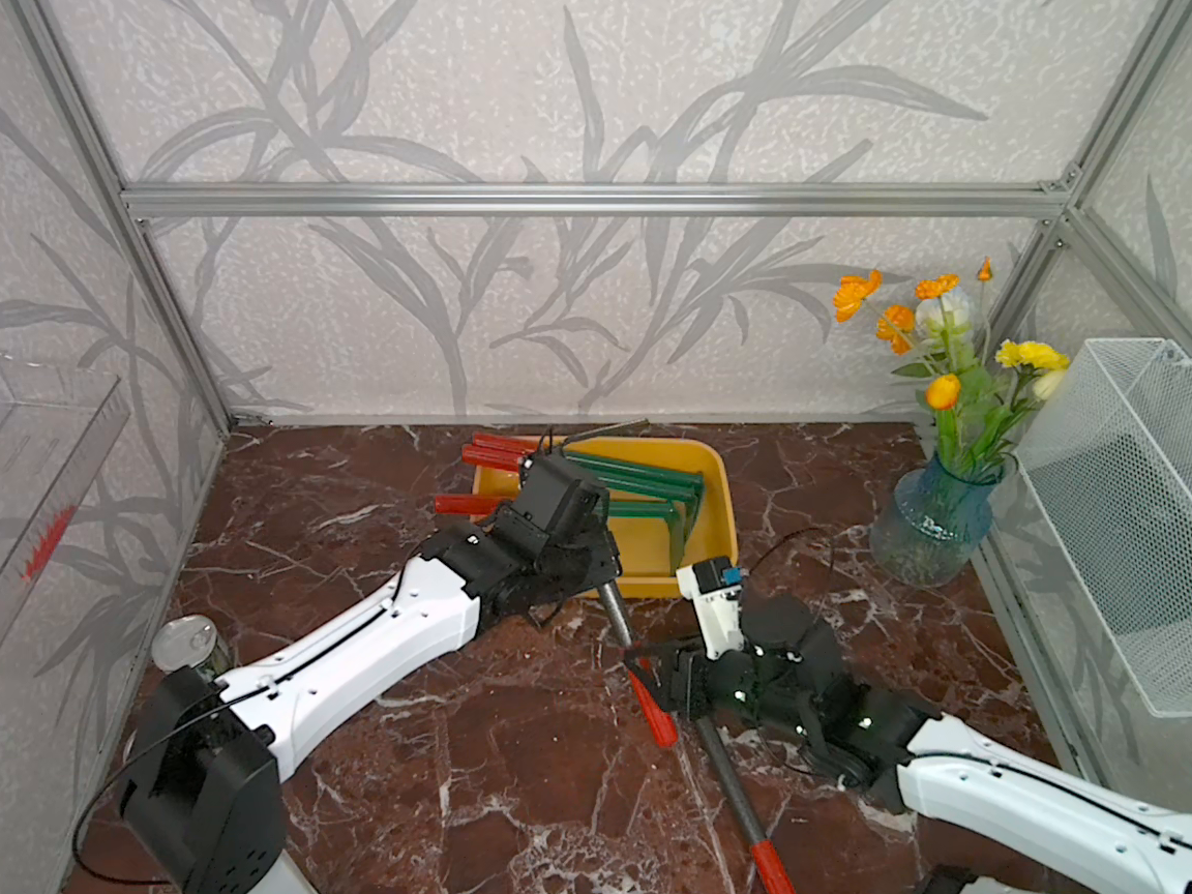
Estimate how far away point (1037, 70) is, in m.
0.871
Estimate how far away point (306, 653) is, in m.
0.488
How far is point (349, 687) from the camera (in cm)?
49.0
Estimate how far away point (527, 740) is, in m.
0.901
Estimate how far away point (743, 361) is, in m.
1.195
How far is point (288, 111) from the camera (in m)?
0.899
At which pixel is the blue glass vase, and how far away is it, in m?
(945, 501), 0.932 m
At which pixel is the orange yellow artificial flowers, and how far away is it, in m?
(974, 396), 0.891 m
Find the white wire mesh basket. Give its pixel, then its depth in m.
(1120, 483), 0.991 m
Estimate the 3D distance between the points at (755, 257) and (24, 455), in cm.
91.3
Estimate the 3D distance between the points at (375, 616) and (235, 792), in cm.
14.1
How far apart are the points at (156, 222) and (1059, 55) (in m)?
1.104
